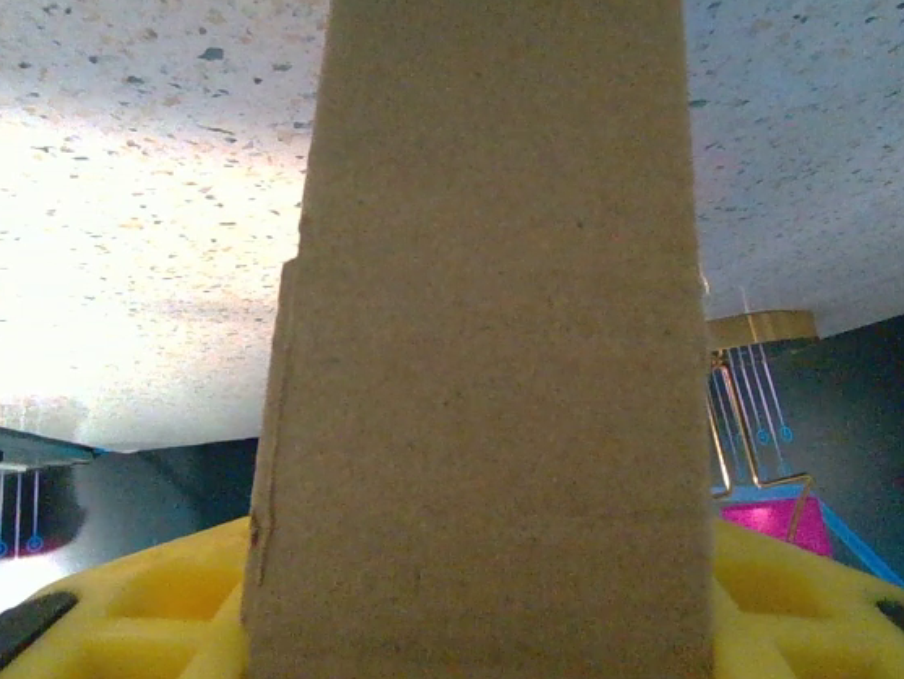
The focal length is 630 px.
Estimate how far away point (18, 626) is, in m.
0.060
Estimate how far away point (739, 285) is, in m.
0.336
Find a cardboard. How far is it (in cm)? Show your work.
Location: (482, 483)
Opposite edges: (281, 295), (698, 295)
Size in pixels = 698 - 281 = 417 px
True size: about 4.2 cm
Depth = focal length * true size / size in pixels = 630 * 4.2 / 417 = 6.3 cm
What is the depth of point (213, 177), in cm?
14.9
